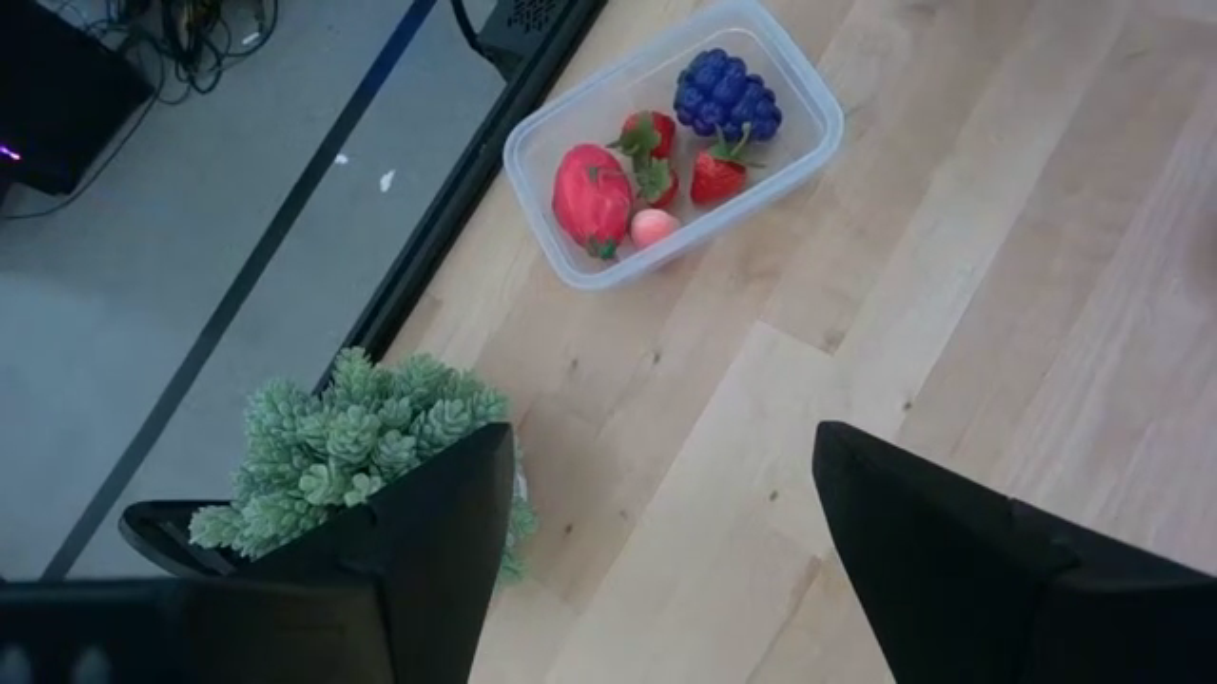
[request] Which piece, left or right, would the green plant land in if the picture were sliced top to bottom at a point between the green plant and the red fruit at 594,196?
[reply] left
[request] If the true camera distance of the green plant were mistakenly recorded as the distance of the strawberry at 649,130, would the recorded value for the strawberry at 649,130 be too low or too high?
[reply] too low
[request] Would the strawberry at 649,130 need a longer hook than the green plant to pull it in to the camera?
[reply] yes
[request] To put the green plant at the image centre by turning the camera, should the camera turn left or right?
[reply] left
